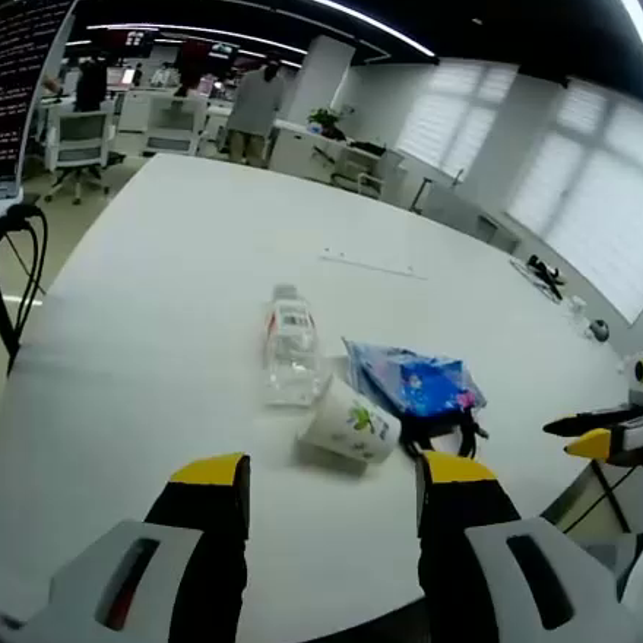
In reality, the paper cup is 0.05 m wide.
The scene depth at the paper cup is 0.27 m.
